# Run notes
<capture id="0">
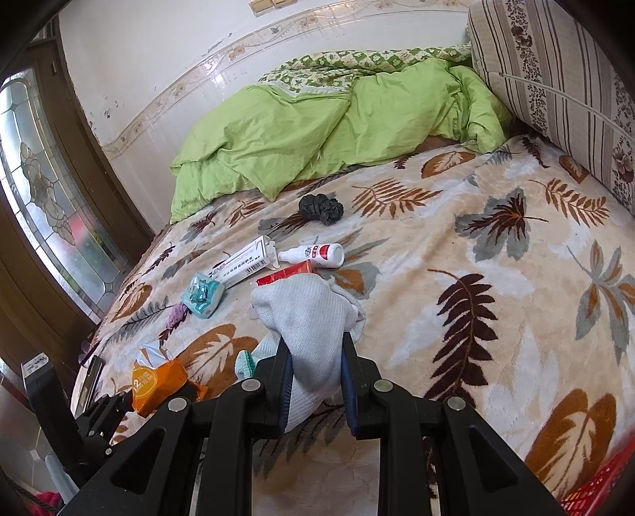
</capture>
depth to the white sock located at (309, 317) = 104 millimeters
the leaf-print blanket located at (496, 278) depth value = 191 millimeters
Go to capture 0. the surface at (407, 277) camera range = 241 millimeters
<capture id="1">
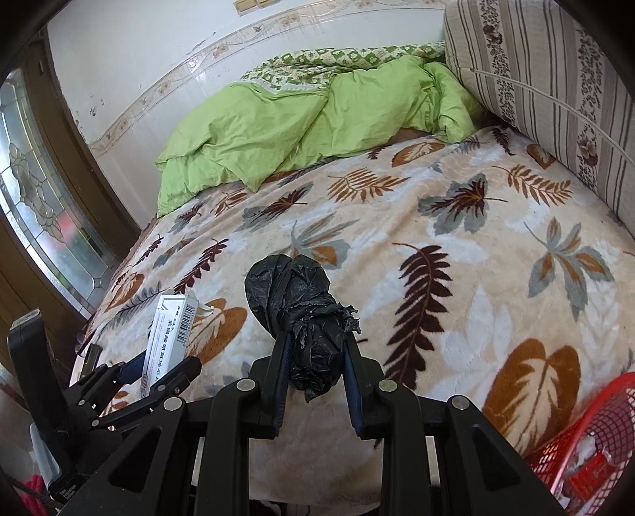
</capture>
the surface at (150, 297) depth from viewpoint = 410 millimeters
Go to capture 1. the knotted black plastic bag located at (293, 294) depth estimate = 122 millimeters
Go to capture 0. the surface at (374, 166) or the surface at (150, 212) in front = The surface at (374, 166)
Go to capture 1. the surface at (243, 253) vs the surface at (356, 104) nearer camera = The surface at (243, 253)
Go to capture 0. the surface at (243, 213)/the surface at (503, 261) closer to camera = The surface at (503, 261)
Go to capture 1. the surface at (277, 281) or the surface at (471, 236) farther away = The surface at (471, 236)
